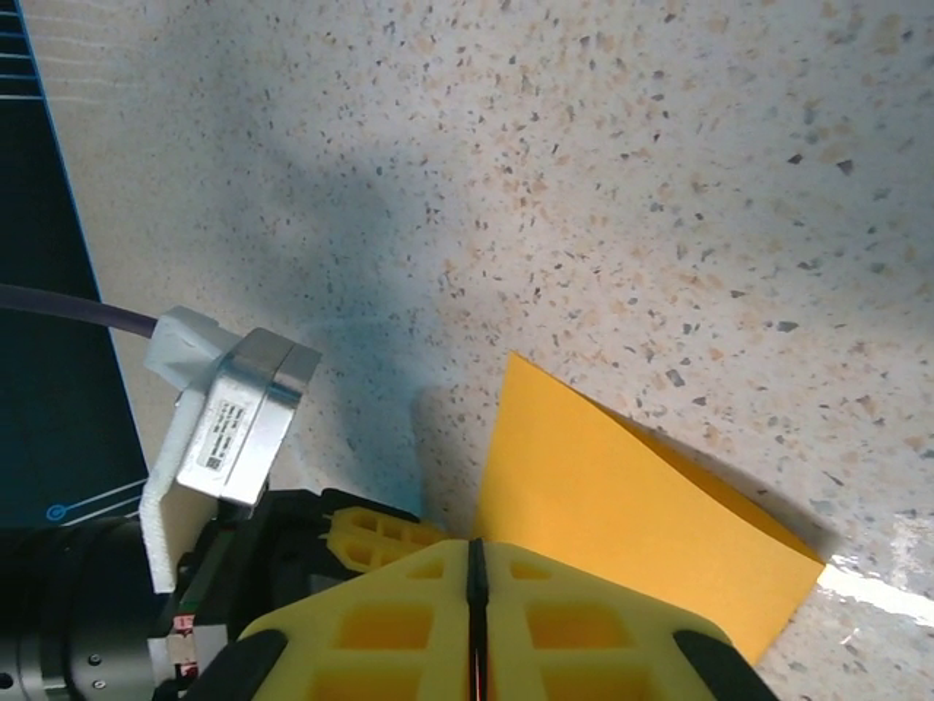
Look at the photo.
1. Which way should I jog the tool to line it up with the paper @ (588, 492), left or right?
right
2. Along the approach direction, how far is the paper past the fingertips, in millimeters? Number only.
62
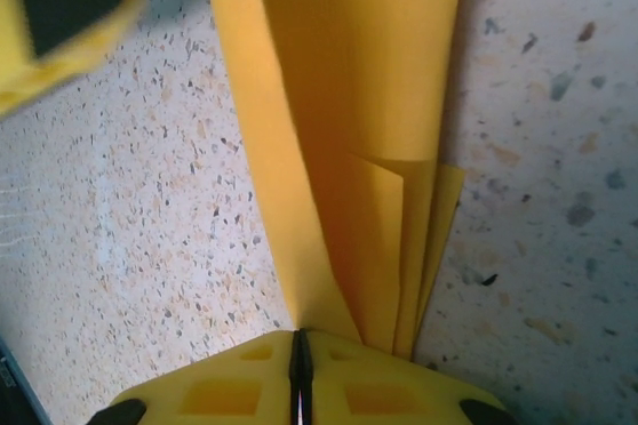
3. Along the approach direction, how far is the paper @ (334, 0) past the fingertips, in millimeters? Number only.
13
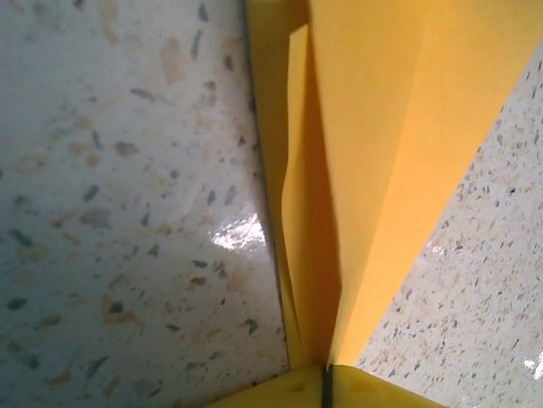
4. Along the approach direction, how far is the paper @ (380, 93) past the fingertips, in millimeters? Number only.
6
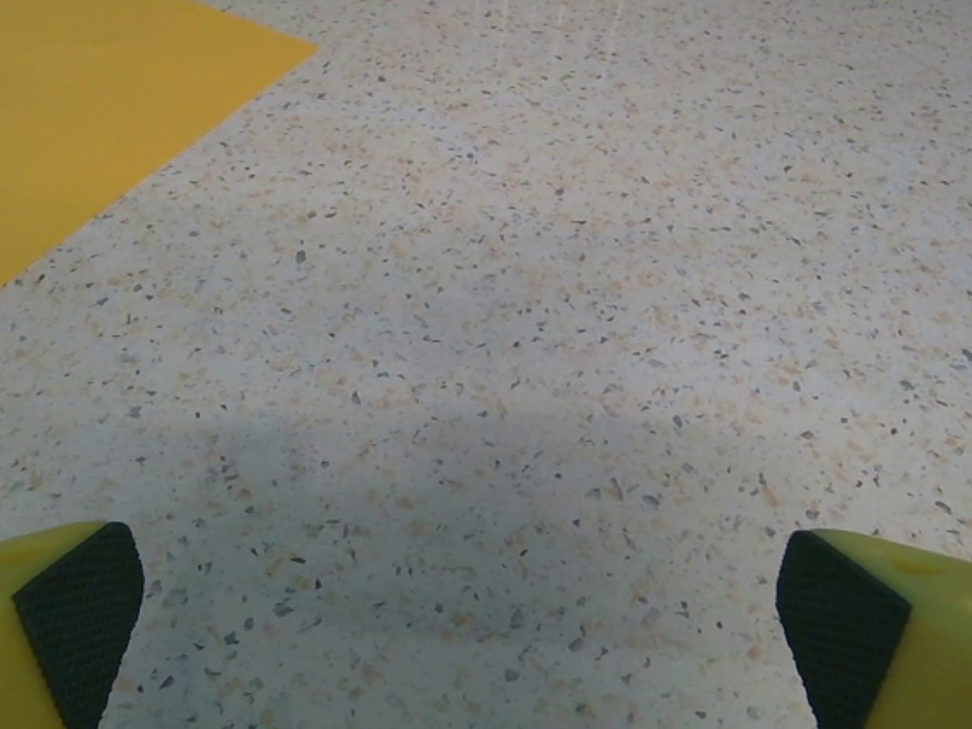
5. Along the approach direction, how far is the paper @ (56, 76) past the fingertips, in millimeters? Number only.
224
